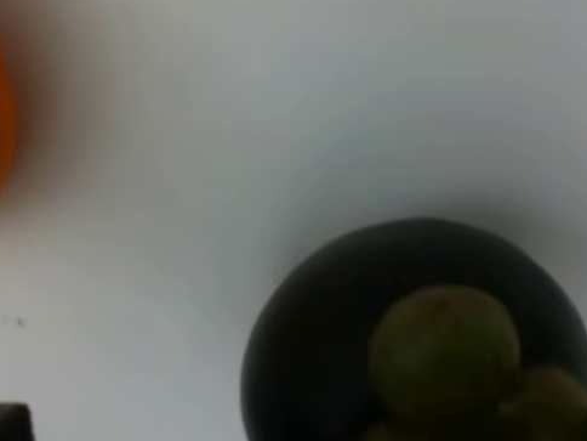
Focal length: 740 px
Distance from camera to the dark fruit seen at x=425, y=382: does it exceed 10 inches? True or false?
false
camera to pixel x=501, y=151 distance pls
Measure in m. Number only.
0.159
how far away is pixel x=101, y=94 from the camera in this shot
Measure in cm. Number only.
16.0
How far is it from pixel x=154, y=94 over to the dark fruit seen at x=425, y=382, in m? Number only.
0.086
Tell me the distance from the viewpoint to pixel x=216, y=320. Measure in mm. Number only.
175
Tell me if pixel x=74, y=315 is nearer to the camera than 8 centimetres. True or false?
false
